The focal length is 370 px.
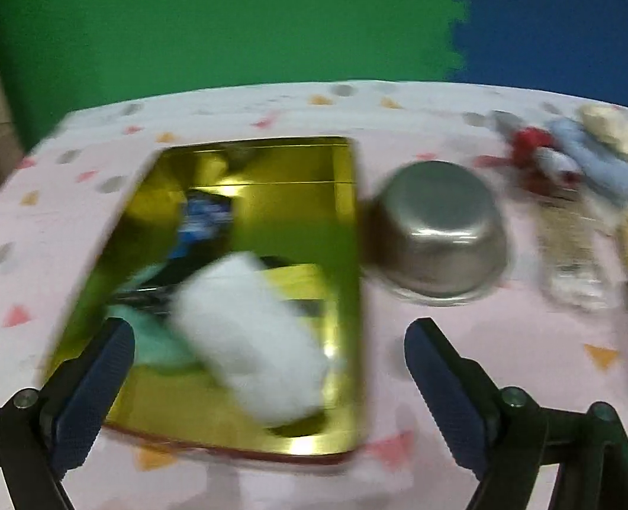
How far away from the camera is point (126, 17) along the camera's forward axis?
0.393m

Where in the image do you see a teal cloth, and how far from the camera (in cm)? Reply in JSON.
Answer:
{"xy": [148, 340], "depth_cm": 20.0}

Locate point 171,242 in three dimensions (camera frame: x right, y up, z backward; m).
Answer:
(-0.116, 0.009, -0.282)

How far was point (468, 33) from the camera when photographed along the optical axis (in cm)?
39.6

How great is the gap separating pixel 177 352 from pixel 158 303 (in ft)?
0.108

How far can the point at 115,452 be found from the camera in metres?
0.174

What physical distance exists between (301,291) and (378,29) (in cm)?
38.1

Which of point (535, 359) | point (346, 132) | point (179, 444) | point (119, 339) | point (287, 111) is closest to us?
point (119, 339)

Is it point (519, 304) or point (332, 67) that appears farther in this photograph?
point (332, 67)

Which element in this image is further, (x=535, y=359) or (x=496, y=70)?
(x=496, y=70)

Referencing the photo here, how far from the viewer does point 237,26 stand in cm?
40.8

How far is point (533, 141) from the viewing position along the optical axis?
24.5cm

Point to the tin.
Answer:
(331, 174)

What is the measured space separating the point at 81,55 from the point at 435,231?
57.5 cm

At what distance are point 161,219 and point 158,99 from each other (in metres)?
0.283

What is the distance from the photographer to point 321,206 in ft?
0.992

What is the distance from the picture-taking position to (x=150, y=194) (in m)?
0.279

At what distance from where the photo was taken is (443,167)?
26.3 cm

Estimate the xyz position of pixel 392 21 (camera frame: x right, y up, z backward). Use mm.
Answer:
(111, 296, -395)
